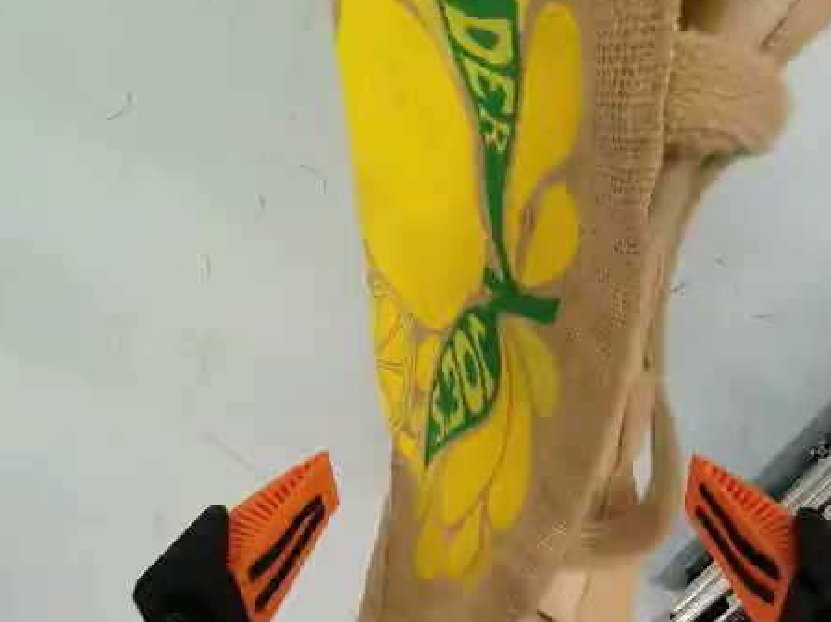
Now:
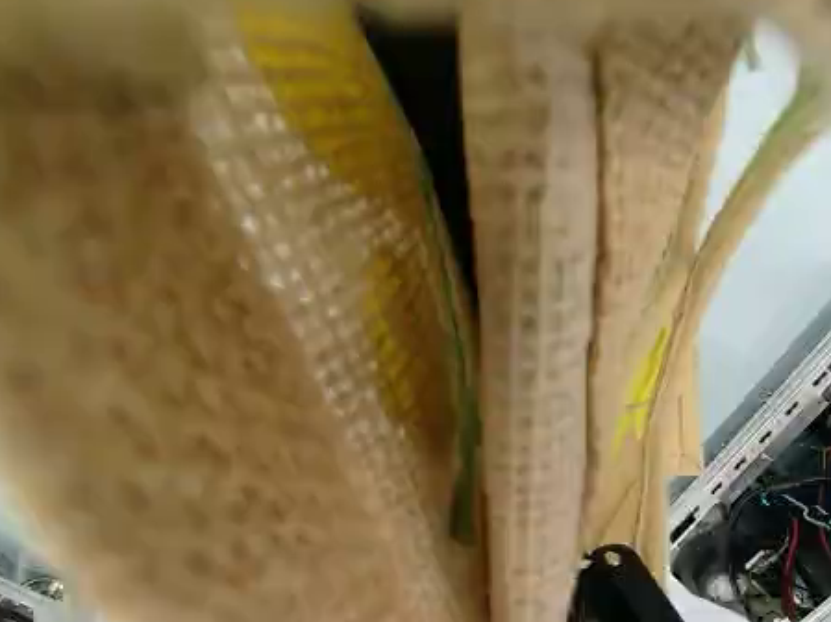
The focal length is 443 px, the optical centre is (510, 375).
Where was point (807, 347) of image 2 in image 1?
out of view
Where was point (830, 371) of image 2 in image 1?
out of view
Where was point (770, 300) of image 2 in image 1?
out of view
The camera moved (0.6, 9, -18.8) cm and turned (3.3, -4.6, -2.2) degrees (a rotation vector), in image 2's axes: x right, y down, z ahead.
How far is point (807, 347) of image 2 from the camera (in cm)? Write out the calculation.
Same point in image 1: out of view, so can't triangulate
Depth ≈ 63.9 cm
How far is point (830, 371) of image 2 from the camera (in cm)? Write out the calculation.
Same point in image 1: out of view, so can't triangulate
Depth ≈ 56.5 cm
